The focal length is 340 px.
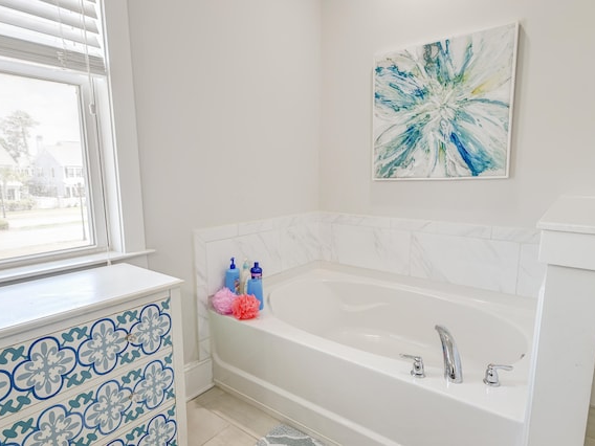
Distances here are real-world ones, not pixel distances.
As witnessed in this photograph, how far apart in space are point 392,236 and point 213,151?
130 centimetres

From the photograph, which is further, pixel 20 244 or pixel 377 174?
pixel 377 174

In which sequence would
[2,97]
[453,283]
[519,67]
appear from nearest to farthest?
[2,97] < [519,67] < [453,283]

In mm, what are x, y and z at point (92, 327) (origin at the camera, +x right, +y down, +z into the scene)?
(-632, 322, 1079)

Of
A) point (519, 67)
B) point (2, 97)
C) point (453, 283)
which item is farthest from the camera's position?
point (453, 283)

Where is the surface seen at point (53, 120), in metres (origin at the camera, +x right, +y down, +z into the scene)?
(-1.00, -0.42, 1.44)

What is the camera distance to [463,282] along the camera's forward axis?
2096 millimetres

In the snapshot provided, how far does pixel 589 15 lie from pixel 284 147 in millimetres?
1734

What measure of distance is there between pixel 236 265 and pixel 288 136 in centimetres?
96

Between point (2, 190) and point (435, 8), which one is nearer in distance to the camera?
point (2, 190)

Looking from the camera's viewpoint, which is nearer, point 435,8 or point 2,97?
point 2,97

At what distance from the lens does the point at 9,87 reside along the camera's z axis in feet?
4.36

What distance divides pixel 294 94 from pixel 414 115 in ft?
2.72

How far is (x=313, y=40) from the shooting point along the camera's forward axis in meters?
2.51

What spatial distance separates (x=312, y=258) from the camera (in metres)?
2.69

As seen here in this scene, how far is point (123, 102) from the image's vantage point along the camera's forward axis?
4.97ft

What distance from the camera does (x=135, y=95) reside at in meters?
1.57

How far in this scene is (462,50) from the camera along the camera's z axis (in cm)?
193

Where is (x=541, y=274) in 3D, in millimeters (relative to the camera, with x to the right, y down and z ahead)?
(1337, 285, 1853)

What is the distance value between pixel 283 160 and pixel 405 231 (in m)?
0.96

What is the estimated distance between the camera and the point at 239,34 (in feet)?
6.53

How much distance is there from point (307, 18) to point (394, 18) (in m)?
0.61

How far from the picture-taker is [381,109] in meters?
2.29
